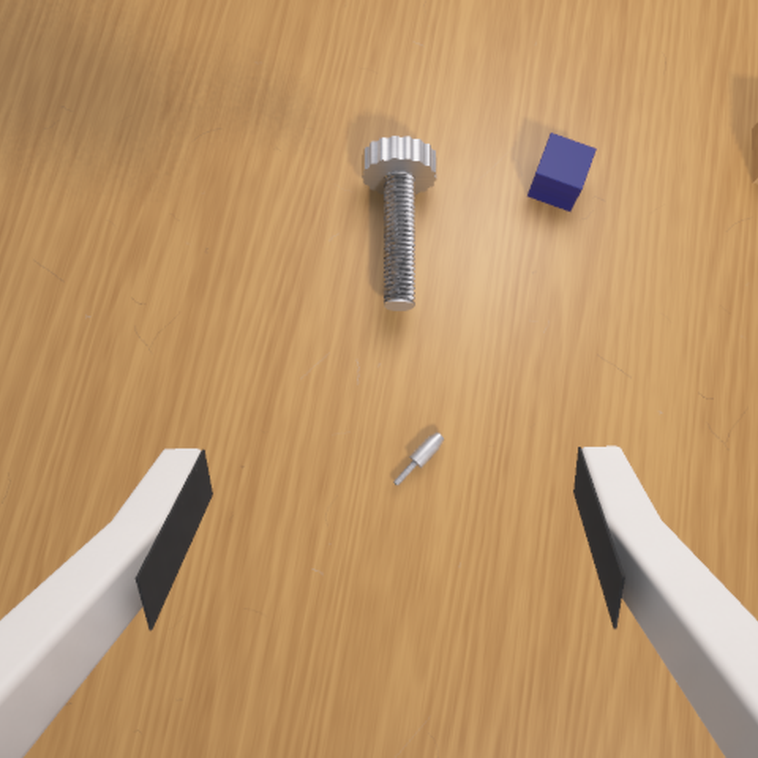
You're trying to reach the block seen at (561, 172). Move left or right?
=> right
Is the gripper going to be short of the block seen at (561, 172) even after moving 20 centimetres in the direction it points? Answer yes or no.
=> yes
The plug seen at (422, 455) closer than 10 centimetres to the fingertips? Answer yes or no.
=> no
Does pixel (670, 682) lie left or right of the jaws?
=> right
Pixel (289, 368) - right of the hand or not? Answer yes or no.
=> no
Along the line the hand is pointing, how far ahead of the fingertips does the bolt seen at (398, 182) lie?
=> 30.4 centimetres
